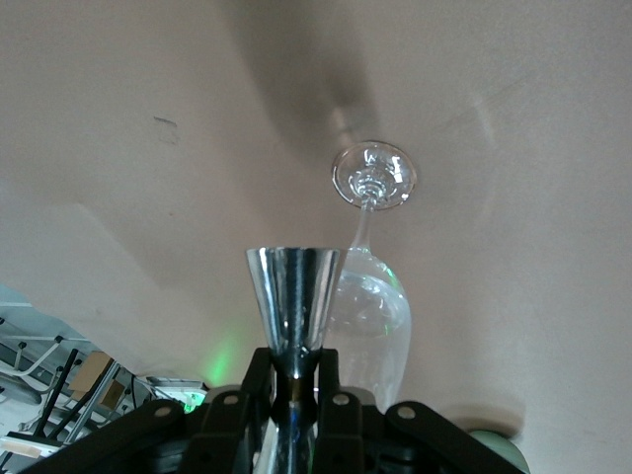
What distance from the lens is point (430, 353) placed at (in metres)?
0.507

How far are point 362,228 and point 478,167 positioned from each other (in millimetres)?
113

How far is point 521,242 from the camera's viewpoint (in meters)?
0.334

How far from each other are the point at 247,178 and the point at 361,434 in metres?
0.283

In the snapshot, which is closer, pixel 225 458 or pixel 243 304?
pixel 225 458

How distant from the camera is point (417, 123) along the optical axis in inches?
10.84

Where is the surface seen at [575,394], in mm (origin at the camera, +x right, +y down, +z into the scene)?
(339, 203, 502)

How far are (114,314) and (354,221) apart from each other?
19.33 inches

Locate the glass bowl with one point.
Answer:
(367,321)

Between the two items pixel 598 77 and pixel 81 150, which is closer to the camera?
pixel 598 77

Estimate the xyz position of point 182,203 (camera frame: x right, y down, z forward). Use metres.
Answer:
(-0.142, -0.039, 0.396)

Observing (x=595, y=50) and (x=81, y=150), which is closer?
(x=595, y=50)

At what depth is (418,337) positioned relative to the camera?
0.485 m

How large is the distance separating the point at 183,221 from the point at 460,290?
0.306 metres

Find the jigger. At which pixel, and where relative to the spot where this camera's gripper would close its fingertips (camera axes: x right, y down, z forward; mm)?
(292,296), offset (1, -43, -29)

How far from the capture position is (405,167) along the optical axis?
303 mm

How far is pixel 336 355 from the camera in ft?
0.505

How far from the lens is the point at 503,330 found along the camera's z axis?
1.426 ft

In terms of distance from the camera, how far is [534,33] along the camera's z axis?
0.218m
